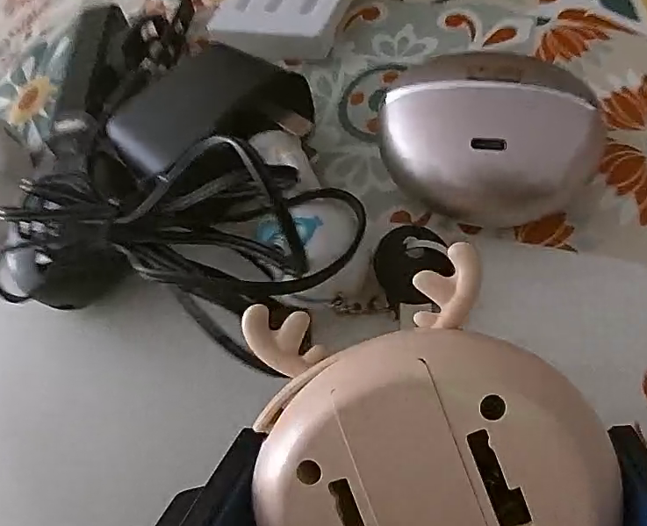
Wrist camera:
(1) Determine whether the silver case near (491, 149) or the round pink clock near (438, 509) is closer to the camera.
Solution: The round pink clock.
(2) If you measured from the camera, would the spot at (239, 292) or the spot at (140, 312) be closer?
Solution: The spot at (239, 292).
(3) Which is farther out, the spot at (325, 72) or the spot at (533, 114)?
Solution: The spot at (325, 72).
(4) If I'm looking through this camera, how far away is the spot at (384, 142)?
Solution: 0.144 metres.
